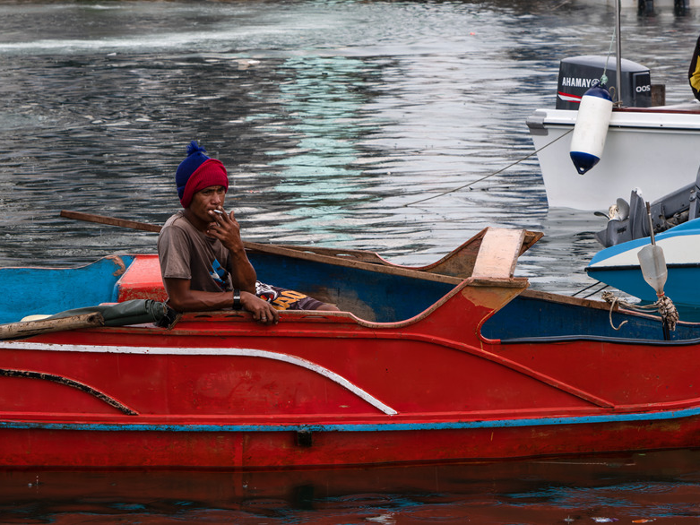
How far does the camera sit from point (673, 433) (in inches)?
417

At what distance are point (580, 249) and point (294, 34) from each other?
48.3 m

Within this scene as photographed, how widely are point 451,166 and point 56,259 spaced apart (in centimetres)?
909

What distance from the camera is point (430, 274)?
11.8 m

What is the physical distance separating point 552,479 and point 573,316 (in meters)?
1.75

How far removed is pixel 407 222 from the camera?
2109 centimetres

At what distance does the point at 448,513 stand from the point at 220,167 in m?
1.98

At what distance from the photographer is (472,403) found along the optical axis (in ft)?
33.7

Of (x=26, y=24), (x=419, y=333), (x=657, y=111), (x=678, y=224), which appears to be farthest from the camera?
(x=26, y=24)

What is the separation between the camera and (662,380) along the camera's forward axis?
10323 mm

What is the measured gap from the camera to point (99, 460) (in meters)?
10.4

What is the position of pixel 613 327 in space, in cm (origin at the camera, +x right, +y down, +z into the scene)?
(146, 36, 1140)

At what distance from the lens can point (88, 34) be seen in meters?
68.5

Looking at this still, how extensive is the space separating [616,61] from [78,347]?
1205cm

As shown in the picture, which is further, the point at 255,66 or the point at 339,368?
the point at 255,66

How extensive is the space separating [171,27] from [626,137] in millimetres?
54911

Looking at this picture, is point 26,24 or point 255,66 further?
point 26,24

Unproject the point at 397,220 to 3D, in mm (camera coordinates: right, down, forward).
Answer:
(488, -428, 21183)

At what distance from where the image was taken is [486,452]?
414 inches

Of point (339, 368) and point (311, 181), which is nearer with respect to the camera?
point (339, 368)

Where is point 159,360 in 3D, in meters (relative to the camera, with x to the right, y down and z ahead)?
(-0.92, 0.48, 10.01)

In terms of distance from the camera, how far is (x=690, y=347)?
10.2 meters

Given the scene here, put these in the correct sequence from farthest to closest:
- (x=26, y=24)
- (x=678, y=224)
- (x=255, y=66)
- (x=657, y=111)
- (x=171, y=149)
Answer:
(x=26, y=24)
(x=255, y=66)
(x=171, y=149)
(x=657, y=111)
(x=678, y=224)
